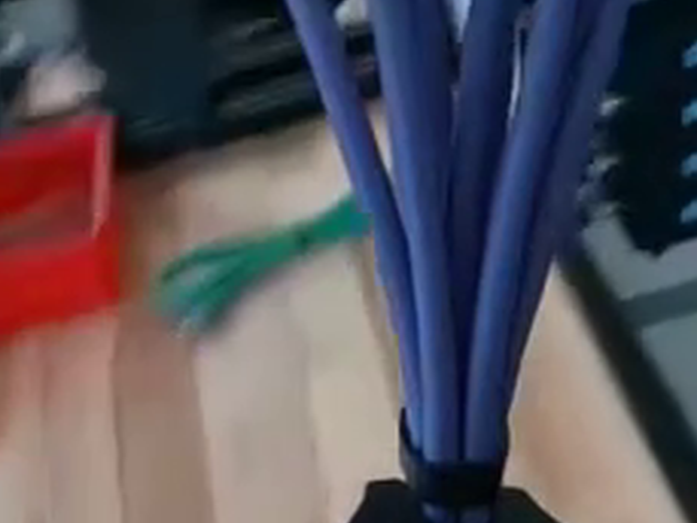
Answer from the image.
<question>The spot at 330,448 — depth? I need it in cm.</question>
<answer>About 44.1 cm</answer>
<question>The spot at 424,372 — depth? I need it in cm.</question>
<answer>About 9.4 cm</answer>
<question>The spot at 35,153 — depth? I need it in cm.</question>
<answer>About 60.3 cm</answer>
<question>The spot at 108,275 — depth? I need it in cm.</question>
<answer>About 53.6 cm</answer>
